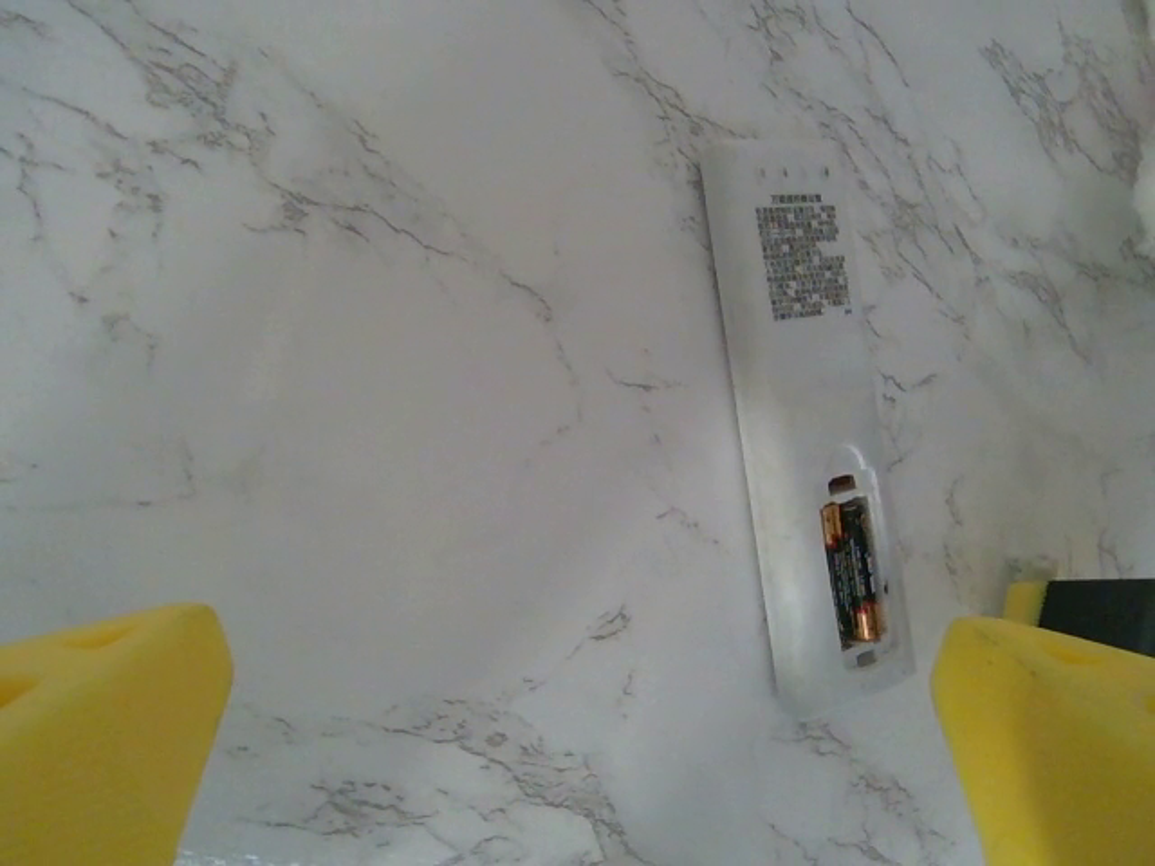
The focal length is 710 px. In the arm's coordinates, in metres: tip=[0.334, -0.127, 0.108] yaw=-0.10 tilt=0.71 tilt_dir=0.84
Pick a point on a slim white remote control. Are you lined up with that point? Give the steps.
Slim white remote control: pixel (780, 226)
Going straight down, the gripper lands at: (411, 556)
Gap right in the picture ~ 0.105 m
Gap up in the picture ~ 0.097 m
Picture right, in the arm's axes = (cos(yaw), sin(yaw)) = (cos(-0.10), sin(-0.10)) = (0.995, -0.100)
Picture up, in the arm's axes = (-sin(yaw), cos(yaw)) = (0.100, 0.995)
Move = gap right * picture right + gap up * picture up = 0.105 * (0.995, -0.100) + 0.097 * (0.100, 0.995) = (0.114, 0.086) m
Goal = tip + move = (0.334, -0.127) + (0.114, 0.086) = (0.448, -0.041) m
Distance to move = sqrt(0.114**2 + 0.086**2) = 0.143 m
Lined up (within 0.02 m)? 0.143 >= 0.02, so no
